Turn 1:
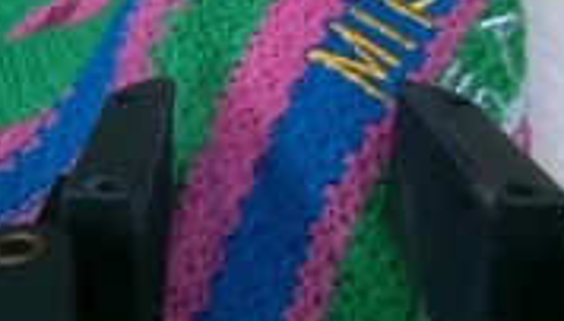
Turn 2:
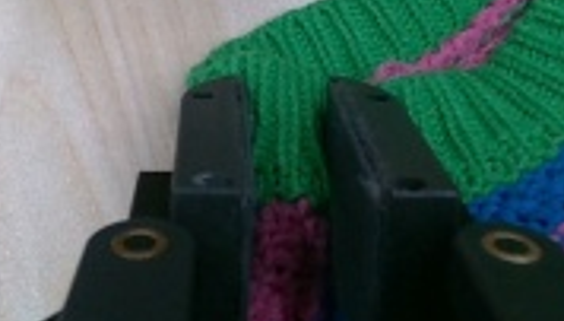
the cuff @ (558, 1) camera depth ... 10.1cm.
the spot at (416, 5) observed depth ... 10.6cm.
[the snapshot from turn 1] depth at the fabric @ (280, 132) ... 11.0cm.
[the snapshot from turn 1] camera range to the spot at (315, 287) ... 10.0cm.
